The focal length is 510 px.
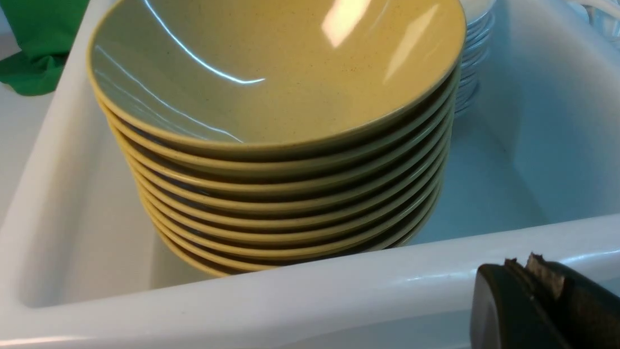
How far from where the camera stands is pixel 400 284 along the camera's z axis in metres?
0.226

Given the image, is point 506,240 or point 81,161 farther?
point 81,161

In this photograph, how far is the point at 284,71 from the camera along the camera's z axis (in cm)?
37.6

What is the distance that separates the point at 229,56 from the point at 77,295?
188 millimetres

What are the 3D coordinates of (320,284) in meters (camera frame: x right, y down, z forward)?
(0.005, 0.050, 0.230)

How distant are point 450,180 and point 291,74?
0.599 feet

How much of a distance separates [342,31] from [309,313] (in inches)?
8.65

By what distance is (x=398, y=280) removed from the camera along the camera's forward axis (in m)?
0.227

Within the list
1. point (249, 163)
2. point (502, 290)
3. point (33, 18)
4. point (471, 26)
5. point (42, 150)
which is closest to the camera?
point (502, 290)

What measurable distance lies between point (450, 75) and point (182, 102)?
0.177 m

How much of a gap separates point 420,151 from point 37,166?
231mm

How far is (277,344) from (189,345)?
3.8cm

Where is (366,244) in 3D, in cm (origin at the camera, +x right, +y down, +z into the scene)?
(2.9, 3.6, 26.4)

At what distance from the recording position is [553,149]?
0.400 metres

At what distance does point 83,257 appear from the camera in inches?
12.24

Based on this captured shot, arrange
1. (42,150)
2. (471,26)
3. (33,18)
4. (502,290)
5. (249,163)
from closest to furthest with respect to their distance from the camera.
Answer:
(502,290) < (249,163) < (42,150) < (471,26) < (33,18)

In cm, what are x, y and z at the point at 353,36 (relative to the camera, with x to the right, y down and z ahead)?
(3.1, -9.9, 36.2)

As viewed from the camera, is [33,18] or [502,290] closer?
[502,290]

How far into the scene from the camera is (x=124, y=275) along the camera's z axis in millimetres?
364

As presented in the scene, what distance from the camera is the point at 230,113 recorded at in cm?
35.9

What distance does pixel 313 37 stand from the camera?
0.375 metres

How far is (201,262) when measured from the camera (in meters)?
0.268

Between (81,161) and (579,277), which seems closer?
(579,277)
